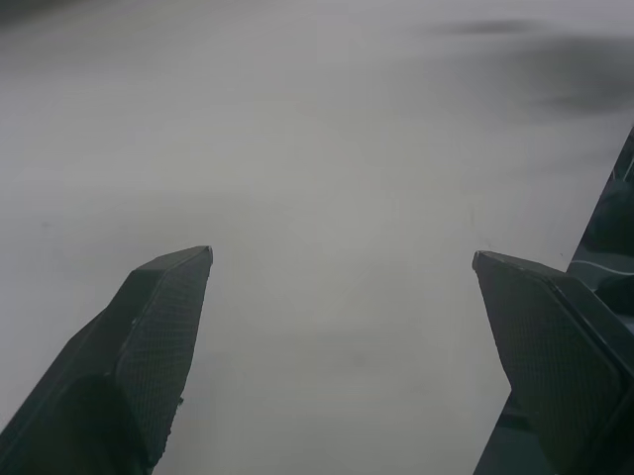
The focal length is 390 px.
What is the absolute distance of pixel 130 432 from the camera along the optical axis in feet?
0.20

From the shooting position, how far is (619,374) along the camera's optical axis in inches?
2.20

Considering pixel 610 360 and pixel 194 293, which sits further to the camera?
pixel 194 293

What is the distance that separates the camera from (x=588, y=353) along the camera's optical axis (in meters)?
0.06

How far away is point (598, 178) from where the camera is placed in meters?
0.20

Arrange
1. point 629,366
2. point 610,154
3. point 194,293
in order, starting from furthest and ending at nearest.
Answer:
1. point 610,154
2. point 194,293
3. point 629,366

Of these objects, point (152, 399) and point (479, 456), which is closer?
point (152, 399)

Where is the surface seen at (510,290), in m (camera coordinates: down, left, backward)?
(0.011, -0.041, -0.082)

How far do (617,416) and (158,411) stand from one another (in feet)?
0.24

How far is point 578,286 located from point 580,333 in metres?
0.01

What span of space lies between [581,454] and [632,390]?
0.01 m

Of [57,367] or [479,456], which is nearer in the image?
[57,367]

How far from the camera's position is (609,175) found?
205 mm

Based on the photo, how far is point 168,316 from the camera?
0.238 feet

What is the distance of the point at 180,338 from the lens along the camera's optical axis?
0.08 meters

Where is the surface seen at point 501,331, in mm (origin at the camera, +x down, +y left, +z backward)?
(20, -40, -84)

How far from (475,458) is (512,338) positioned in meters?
0.04

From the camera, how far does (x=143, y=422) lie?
0.06 m

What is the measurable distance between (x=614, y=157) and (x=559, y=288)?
19.4 centimetres

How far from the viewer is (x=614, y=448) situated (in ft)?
0.19

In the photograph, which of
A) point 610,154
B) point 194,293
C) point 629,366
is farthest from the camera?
point 610,154

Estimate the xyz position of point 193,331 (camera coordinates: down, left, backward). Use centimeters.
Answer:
(2.0, 2.7, -8.5)
